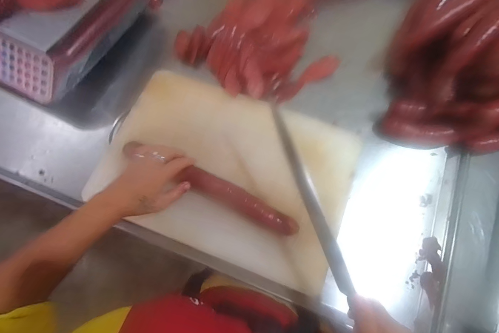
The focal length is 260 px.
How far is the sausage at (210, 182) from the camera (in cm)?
43.0
